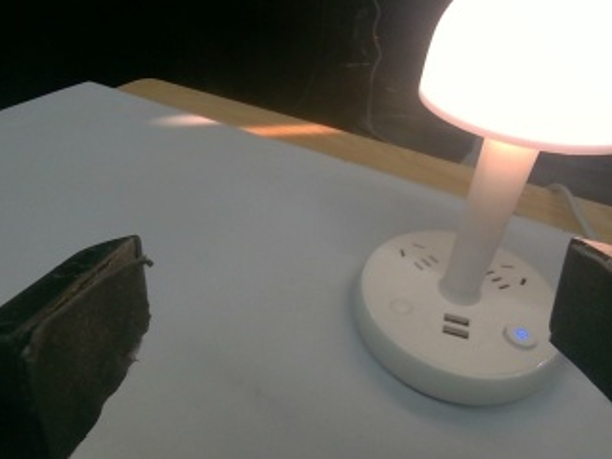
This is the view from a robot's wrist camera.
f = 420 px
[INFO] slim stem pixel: (486, 224)
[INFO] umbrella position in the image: Not found.
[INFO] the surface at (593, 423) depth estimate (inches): 8.4
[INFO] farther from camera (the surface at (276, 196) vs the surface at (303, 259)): surface at (276, 196)
